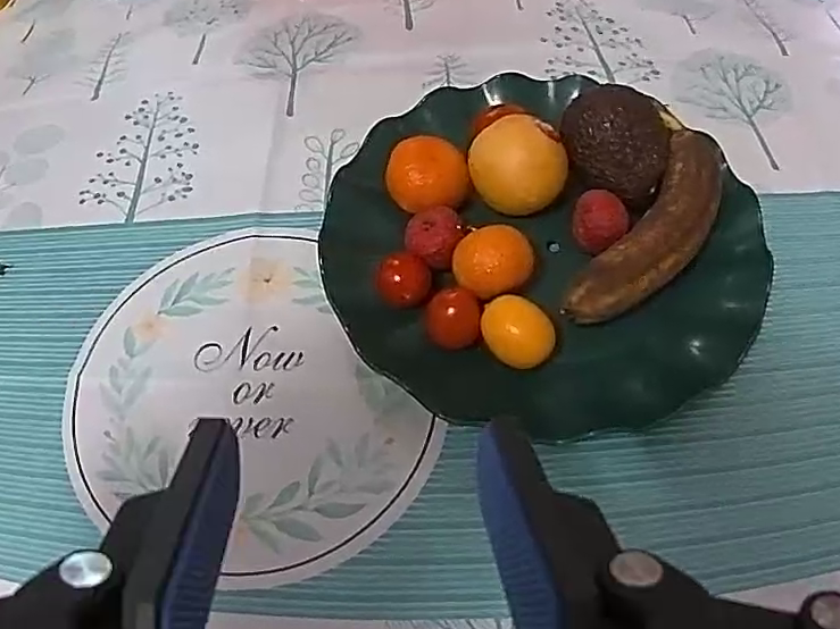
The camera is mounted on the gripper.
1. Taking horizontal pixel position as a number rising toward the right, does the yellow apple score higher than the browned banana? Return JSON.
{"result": "no"}
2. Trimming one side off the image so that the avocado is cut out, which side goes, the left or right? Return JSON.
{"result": "right"}
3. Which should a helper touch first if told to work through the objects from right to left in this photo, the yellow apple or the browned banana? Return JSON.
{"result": "the browned banana"}
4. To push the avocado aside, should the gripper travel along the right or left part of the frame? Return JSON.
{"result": "right"}
